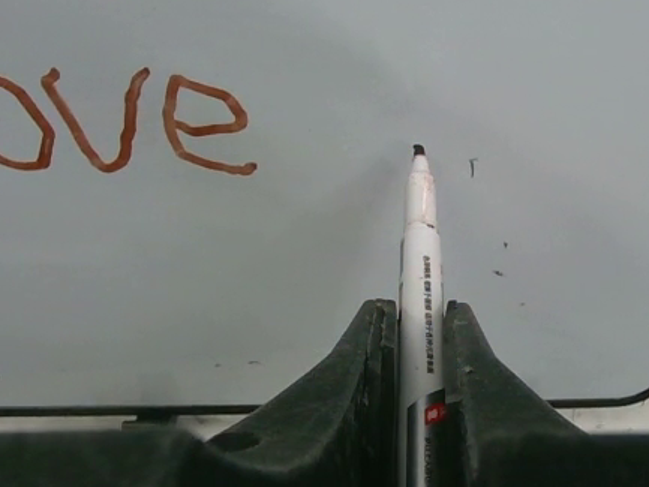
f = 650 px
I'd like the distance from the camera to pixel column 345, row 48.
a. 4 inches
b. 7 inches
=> b
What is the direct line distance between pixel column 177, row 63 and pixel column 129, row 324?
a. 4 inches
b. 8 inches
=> a
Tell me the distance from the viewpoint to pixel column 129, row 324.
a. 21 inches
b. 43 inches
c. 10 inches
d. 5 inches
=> c
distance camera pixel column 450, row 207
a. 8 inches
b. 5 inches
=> a
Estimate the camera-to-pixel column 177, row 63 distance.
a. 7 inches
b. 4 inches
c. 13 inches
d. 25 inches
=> a
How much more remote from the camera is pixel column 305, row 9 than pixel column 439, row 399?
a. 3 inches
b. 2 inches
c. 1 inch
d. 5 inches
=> b
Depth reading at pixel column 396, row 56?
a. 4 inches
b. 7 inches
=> b
